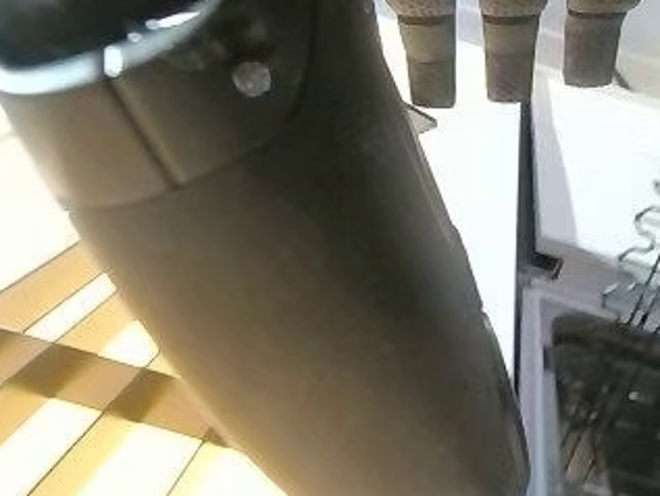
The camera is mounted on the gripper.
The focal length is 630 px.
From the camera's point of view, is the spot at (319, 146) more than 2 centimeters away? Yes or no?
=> yes
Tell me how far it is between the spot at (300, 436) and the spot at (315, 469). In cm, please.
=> 0.7 centimeters
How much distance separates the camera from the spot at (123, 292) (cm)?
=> 6.9 centimeters
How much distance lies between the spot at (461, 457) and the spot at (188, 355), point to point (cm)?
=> 3.6 centimeters
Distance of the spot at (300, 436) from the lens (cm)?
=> 7.5 centimeters
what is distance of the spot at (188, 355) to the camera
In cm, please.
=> 7.1 centimeters
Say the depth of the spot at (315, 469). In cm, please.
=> 7.9 centimeters
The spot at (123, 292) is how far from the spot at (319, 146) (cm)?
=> 2.6 centimeters
